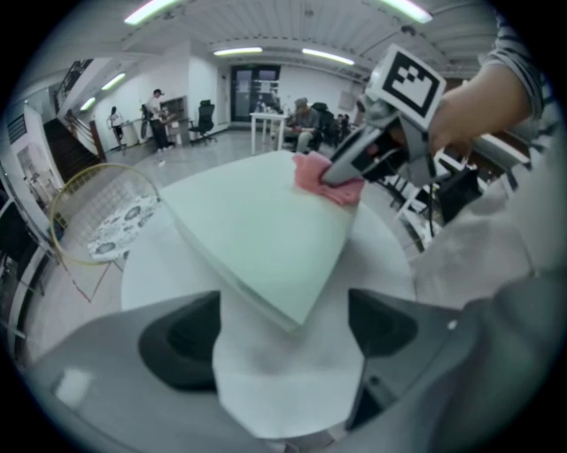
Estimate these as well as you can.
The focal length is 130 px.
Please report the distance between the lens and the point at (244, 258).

Close to 99 mm.

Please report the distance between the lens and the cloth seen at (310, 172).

Close to 173 mm.

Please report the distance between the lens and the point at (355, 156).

Close to 129 mm.

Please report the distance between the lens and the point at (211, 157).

Close to 2123 mm.

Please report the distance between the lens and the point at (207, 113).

Close to 2402 mm.

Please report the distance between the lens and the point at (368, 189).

Close to 1928 mm.

